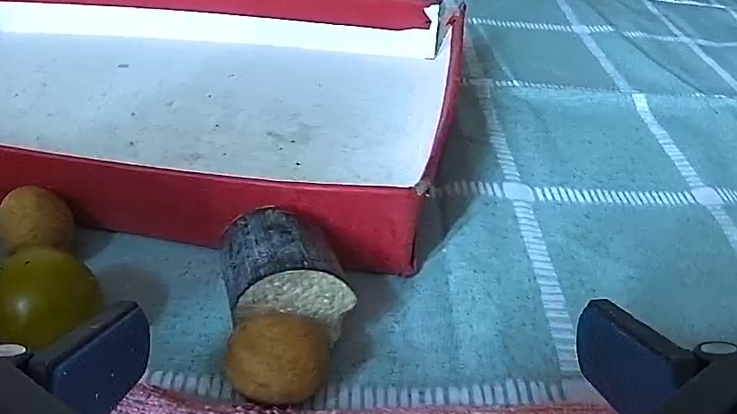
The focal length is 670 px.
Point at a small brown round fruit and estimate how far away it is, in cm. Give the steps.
Location: (279, 357)
Edge pixels: (224, 357), (329, 357)
Span in pixels = 329 - 224 = 105 px
Real span: about 2.7 cm
Depth = focal length * real span / span in pixels = 670 * 2.7 / 105 = 17.2 cm
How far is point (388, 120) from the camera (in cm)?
30.7
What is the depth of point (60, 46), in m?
0.370
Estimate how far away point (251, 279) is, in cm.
17.1
